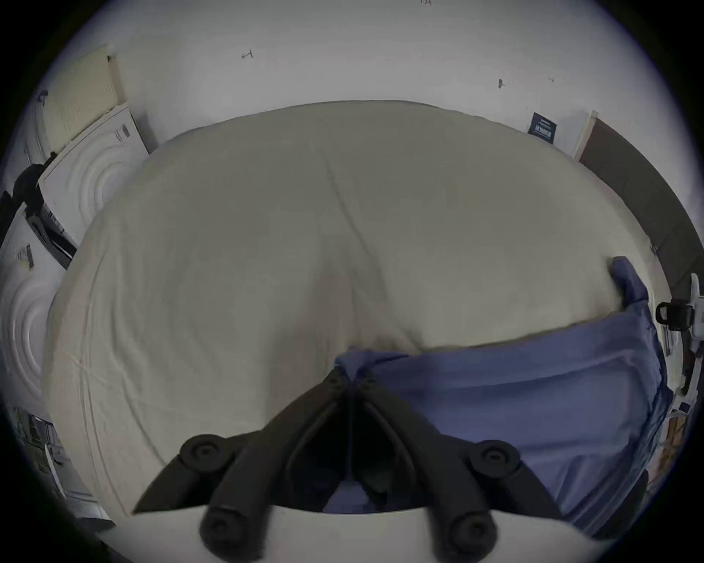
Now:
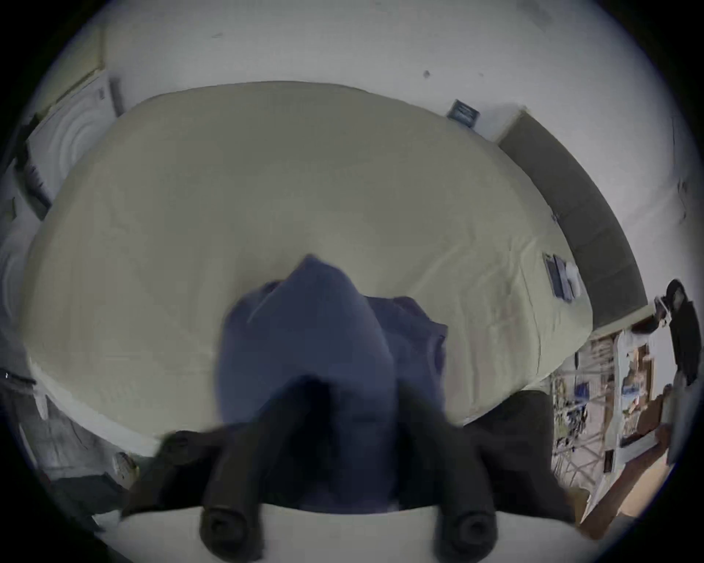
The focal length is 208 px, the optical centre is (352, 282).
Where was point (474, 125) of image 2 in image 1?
[553, 139]
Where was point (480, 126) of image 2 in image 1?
[559, 140]
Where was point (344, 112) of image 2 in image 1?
[455, 142]
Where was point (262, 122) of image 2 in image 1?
[355, 160]
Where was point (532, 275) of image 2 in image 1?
out of view
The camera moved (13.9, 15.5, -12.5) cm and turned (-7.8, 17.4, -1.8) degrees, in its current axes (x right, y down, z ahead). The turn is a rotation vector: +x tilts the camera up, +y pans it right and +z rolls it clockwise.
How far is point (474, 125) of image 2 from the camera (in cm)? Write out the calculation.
In image 1: (553, 139)
Lens distortion: too large to triangulate
Depth by eye ≈ 82.5 cm
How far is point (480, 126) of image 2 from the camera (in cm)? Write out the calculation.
In image 1: (559, 140)
Lens distortion: too large to triangulate
Depth by eye ≈ 82.5 cm
